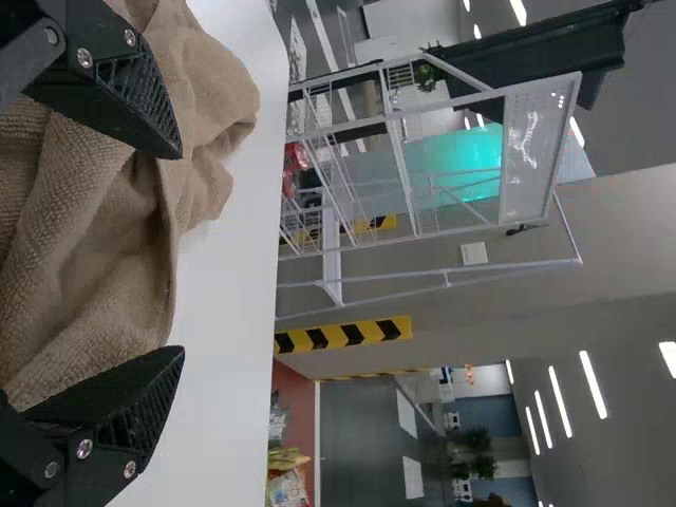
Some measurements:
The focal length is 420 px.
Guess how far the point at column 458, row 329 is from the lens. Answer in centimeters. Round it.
204 centimeters
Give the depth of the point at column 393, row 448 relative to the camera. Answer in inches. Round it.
209 inches
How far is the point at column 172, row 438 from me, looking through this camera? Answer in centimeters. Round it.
28 centimeters
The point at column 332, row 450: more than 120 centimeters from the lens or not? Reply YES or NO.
YES
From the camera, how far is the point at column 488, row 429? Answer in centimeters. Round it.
1099 centimeters
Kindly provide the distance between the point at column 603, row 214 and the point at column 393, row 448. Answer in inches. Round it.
169 inches
